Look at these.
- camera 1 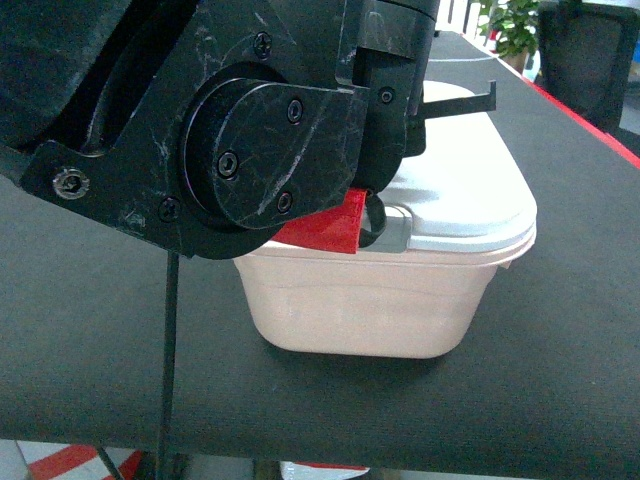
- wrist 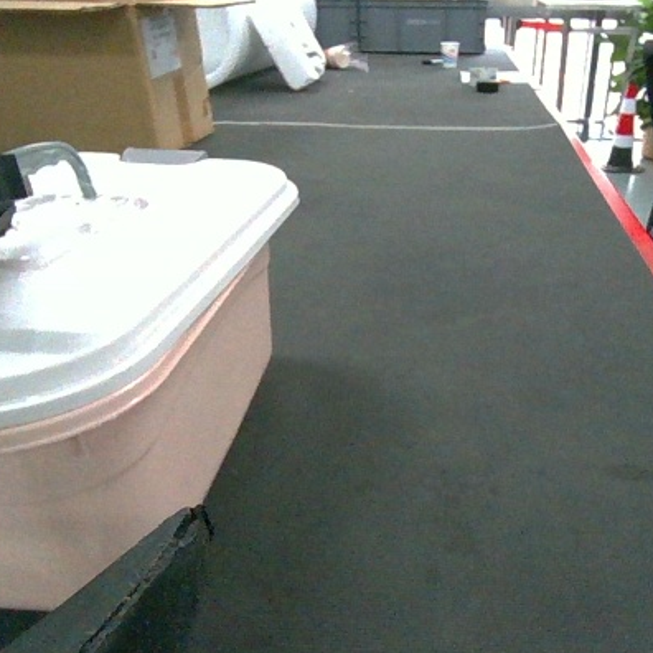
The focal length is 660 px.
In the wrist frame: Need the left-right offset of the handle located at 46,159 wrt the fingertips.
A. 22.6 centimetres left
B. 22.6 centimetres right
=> A.
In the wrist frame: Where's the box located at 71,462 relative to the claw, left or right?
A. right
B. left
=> B.
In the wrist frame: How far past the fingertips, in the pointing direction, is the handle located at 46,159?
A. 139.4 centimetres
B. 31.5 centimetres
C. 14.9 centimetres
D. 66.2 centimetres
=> B.
